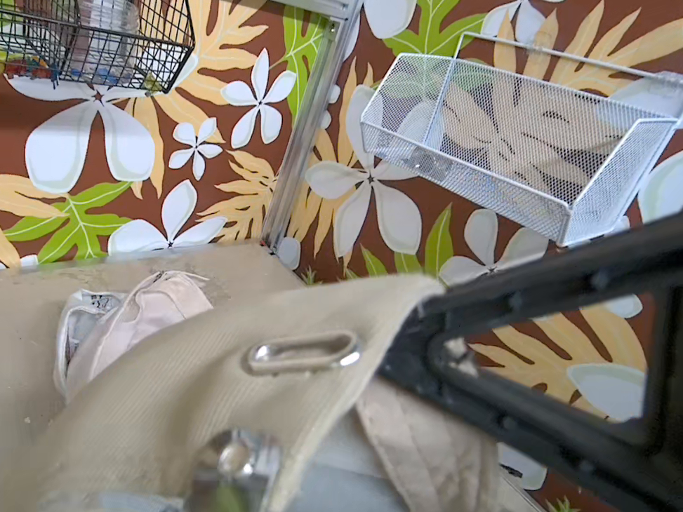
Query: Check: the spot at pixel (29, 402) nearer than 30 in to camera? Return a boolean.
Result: true
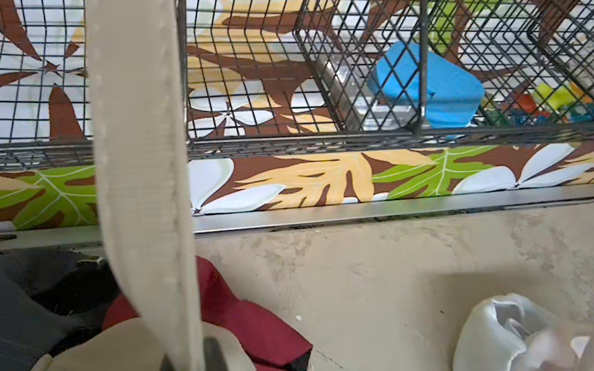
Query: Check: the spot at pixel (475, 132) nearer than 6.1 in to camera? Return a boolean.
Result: false
